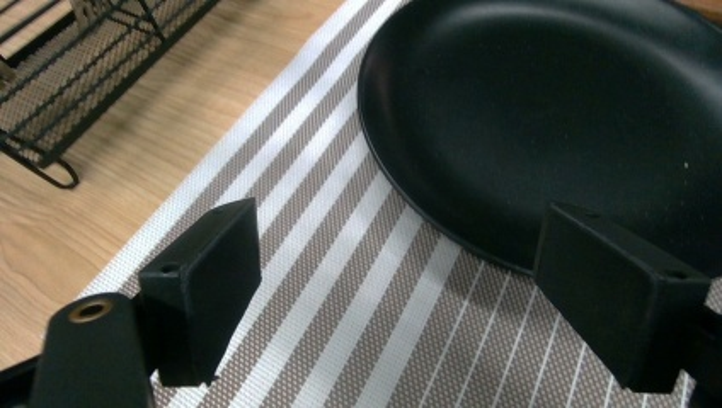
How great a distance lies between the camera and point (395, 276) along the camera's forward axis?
17.5 centimetres

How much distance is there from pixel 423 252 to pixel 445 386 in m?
0.059

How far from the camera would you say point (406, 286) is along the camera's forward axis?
17.3 cm

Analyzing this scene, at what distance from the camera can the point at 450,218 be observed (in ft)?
0.540

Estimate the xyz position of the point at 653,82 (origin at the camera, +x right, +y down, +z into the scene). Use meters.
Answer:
(0.170, -0.071, 0.214)

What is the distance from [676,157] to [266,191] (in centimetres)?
21.5

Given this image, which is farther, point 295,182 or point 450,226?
point 295,182

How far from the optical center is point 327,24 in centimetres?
26.6

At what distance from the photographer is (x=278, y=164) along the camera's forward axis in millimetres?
210

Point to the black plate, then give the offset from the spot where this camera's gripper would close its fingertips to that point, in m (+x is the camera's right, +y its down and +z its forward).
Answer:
(552, 109), offset (0.100, -0.060, 0.096)

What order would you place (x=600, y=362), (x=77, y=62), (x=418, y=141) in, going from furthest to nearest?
(x=77, y=62), (x=418, y=141), (x=600, y=362)

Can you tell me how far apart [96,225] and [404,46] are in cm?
20.2

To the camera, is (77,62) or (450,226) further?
(77,62)

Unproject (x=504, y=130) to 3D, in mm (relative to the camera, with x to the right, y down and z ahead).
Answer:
(79, -41, 203)

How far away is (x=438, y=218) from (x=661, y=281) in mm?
101

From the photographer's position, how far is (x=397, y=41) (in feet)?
0.728

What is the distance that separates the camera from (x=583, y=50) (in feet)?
0.747

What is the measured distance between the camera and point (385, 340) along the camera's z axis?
0.531 ft
